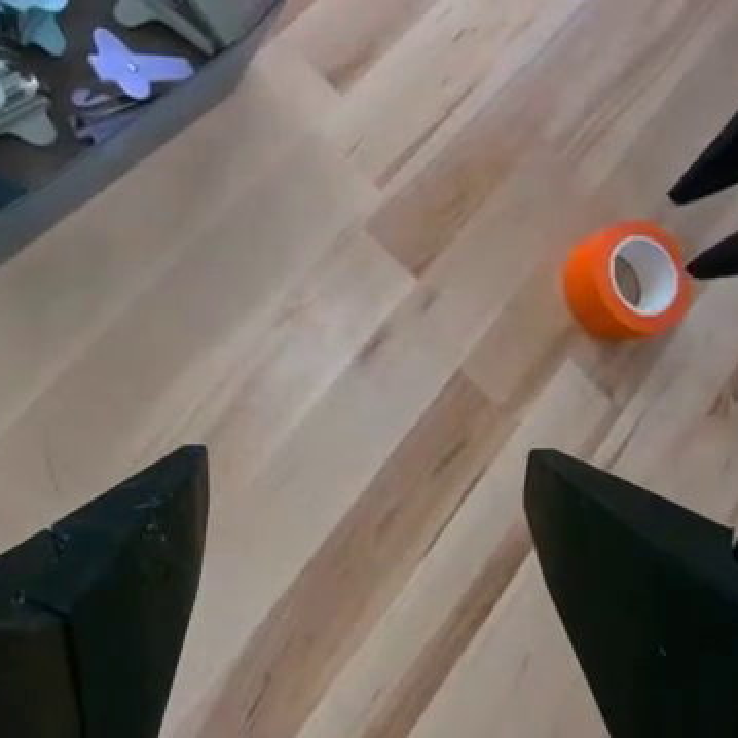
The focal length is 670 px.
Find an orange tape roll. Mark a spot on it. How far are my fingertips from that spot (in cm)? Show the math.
Where the fingertips would meet: at (370, 489), depth ≈ 11.0 cm
Orange tape roll: at (625, 278), depth ≈ 35.6 cm
Ahead = object depth - fingertip depth = 35.6 - 11.0 = 24.6 cm
Right of the fingertips ≈ 16.0 cm
Down from the fingertips ≈ -7.0 cm
Distance = √(ahead² + right² + down²) = √(24.6² + 16.0² + (-7.0)²) = 30.2 cm
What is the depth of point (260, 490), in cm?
29.9
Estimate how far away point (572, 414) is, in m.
0.352
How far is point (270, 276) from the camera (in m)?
0.314
